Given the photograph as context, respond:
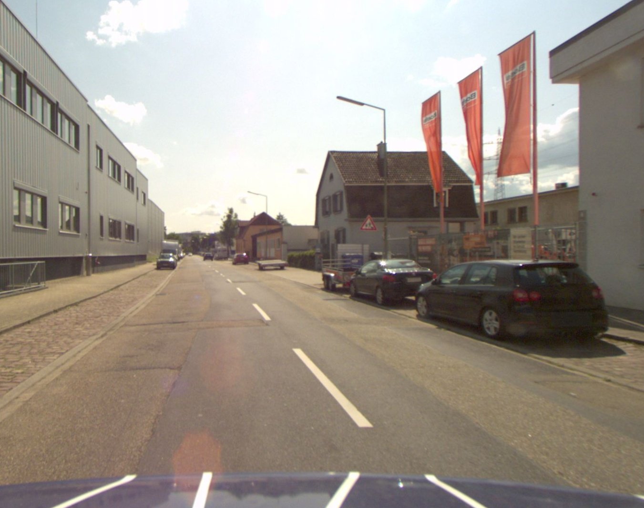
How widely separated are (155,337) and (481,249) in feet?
38.4

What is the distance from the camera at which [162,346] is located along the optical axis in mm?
7366

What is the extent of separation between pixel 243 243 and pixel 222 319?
66659 mm

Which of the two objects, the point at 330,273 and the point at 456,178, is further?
the point at 456,178

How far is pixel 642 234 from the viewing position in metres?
10.8

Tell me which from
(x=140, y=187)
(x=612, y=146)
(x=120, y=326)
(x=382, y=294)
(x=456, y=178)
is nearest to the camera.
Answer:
(x=120, y=326)

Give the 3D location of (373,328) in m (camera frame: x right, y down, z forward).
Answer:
(0.89, 1.52, 9.39)

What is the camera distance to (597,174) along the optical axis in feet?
38.7

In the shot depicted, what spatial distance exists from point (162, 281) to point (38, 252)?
7.44m

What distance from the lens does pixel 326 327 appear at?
9.19 m

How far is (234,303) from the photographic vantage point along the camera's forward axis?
12.5 meters

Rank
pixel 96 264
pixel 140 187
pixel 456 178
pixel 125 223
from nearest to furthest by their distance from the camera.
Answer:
pixel 96 264 → pixel 125 223 → pixel 456 178 → pixel 140 187

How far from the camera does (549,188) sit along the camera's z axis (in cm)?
4313

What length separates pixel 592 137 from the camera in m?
11.9

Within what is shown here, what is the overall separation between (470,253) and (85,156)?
20.9 meters

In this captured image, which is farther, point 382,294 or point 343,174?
point 343,174

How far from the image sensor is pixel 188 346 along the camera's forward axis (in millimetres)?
7416

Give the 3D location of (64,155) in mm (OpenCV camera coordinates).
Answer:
(-13445, -5204, 20141)

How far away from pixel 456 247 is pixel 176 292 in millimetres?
10966

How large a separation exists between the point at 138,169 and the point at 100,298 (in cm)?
3067

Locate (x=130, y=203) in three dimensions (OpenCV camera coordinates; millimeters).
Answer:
(-17937, -4828, 37520)

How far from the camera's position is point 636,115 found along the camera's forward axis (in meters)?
10.9

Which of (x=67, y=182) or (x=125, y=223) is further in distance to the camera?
(x=125, y=223)
